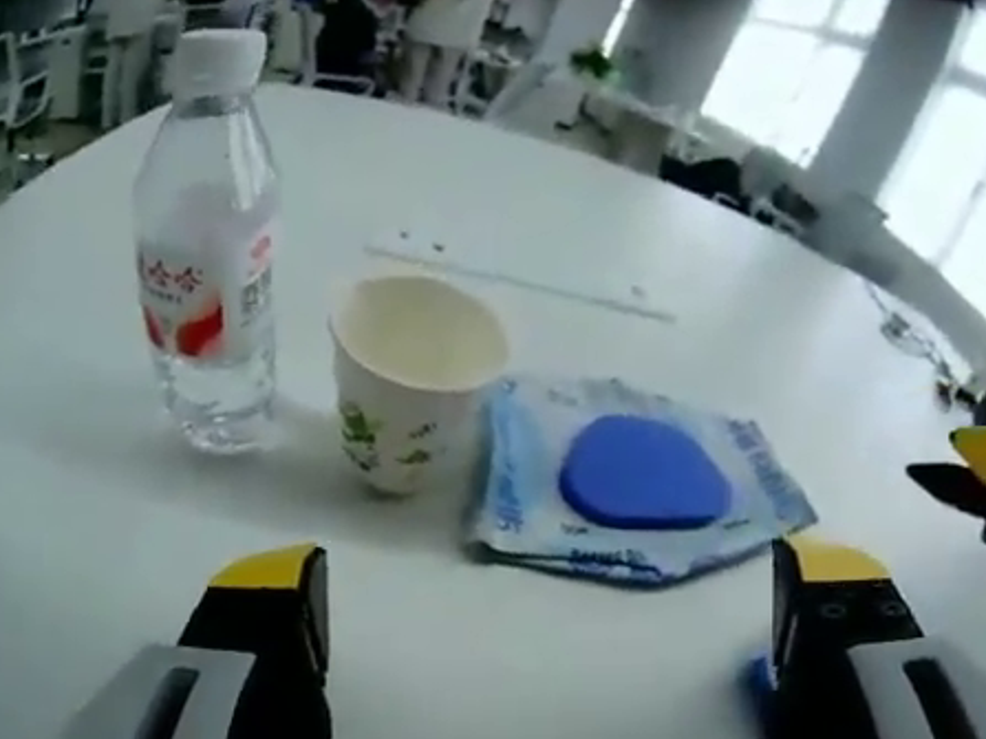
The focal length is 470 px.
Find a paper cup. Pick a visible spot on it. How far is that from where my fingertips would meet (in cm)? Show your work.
Where the fingertips would meet: pixel (526, 534), depth: about 12.4 cm
Paper cup: pixel (413, 384), depth: about 15.2 cm
Forward = object depth - fingertip depth = 15.2 - 12.4 = 2.8 cm
Right of the fingertips: about -3.8 cm
Down from the fingertips: about -4.0 cm
Straight-line distance = sqrt(forward^2 + right^2 + down^2) = sqrt(2.8^2 + (-3.8)^2 + (-4.0)^2) = 6.2 cm
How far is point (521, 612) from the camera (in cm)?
18.1
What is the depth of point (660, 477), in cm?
25.3
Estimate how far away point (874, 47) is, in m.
1.980
